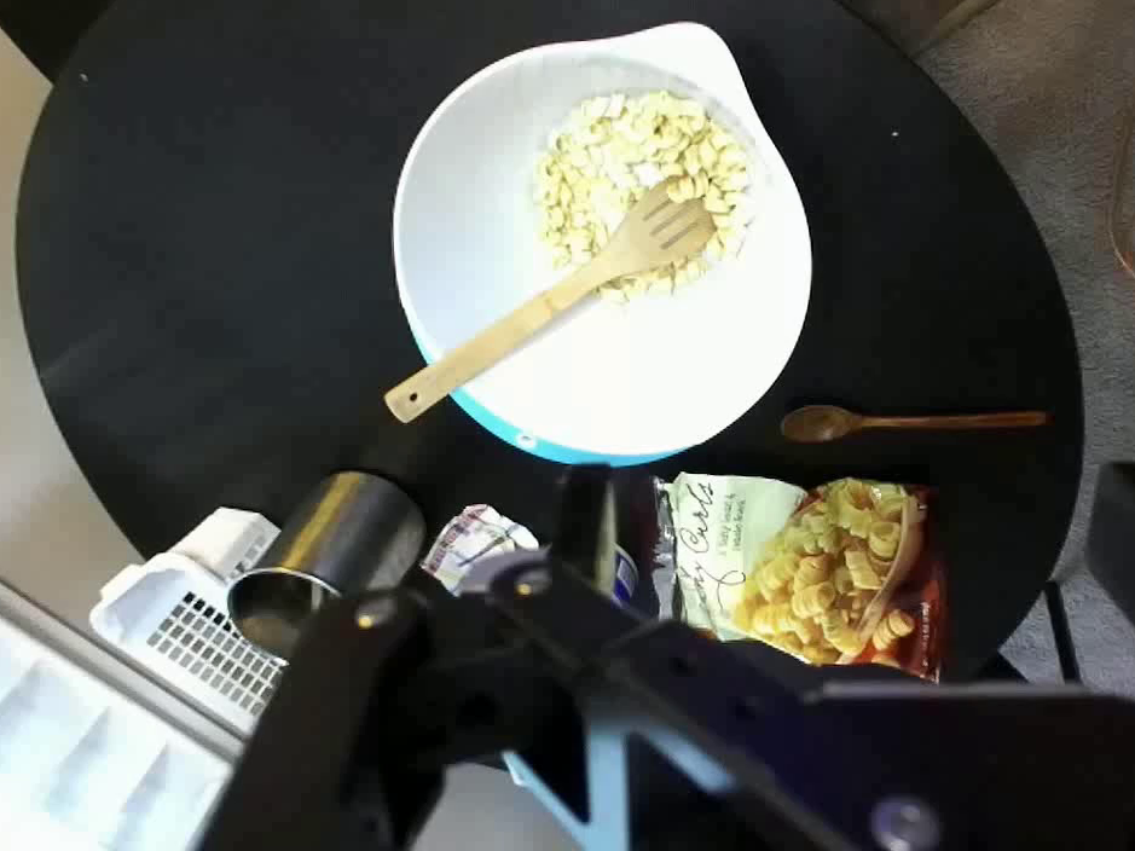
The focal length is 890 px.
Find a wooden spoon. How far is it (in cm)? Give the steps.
Position in the image: (918, 424)
Edge pixels: (781, 424), (1048, 424)
Span in pixels = 1048 − 781 = 267 px
Physical span ≈ 23.6 cm
Depth = focal length × physical span / span in pixels = 890 × 23.6 / 267 = 78.7 cm
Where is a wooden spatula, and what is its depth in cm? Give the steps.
Position in the image: (519, 326)
Edge pixels: (393, 414), (704, 200)
Span in pixels = √((704 − 393)² + (414 − 200)²) = 378 px
Physical span ≈ 28.4 cm
Depth = focal length × physical span / span in pixels = 890 × 28.4 / 378 = 66.9 cm
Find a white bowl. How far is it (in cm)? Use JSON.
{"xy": [457, 198], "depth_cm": 63.1}
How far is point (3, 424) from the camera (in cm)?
97.9
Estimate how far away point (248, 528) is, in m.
0.972
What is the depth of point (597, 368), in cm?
72.1
